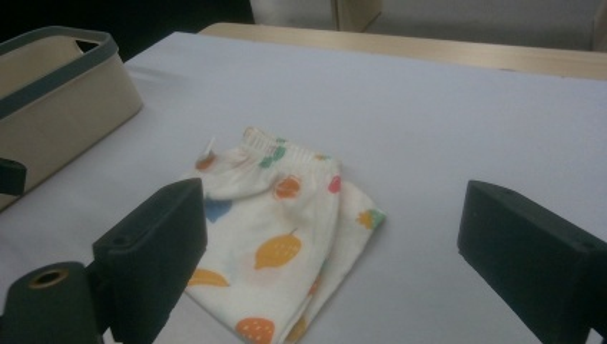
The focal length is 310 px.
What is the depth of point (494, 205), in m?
0.080
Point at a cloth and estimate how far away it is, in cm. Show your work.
Location: (294, 220)
Endpoints: (206, 308), (318, 154)
Size in pixels = √((318 − 206)² + (308 − 154)²) = 190 px
Real size ≈ 13.7 cm
Distance = focal length × real size / size in pixels = 310 × 13.7 / 190 = 22.4 cm
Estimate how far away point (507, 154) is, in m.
0.253
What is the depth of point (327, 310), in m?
0.192
